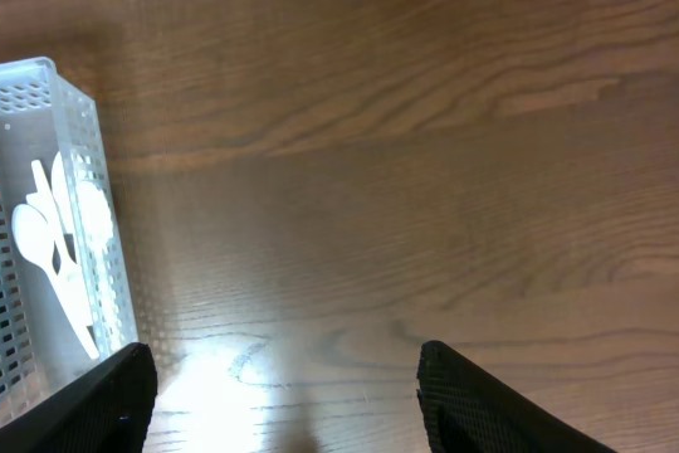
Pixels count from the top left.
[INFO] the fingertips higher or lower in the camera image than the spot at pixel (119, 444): higher
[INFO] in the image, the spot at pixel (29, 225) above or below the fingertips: above
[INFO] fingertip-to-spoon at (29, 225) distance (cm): 38.7
